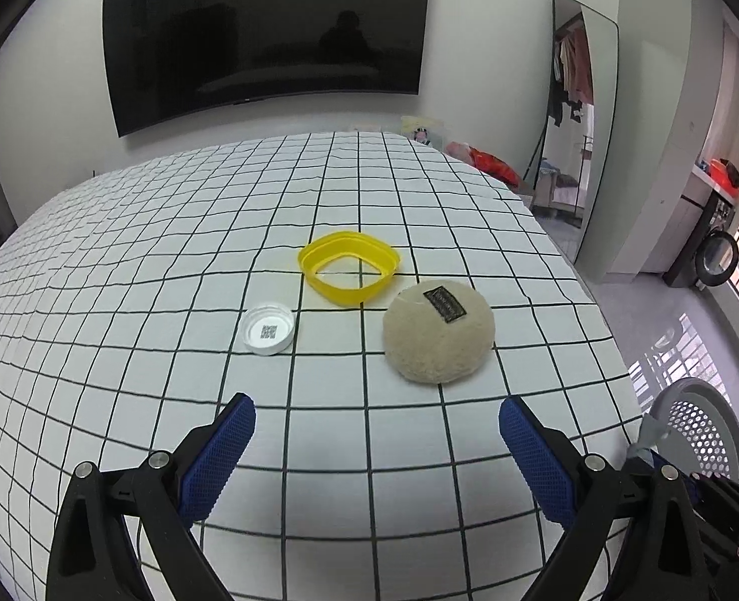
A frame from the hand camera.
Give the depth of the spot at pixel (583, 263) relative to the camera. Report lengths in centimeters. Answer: 148.2 centimetres
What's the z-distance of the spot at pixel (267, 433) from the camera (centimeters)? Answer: 15.9 centimetres
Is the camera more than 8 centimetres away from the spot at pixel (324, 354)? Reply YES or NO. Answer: YES
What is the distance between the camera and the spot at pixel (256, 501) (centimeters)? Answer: 13.1 centimetres
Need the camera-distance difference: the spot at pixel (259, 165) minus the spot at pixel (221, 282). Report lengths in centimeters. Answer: 18.0 centimetres
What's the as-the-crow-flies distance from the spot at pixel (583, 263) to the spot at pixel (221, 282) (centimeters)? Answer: 186.7 centimetres
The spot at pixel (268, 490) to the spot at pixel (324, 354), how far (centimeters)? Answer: 9.4 centimetres
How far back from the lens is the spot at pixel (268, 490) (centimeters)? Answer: 13.6 centimetres
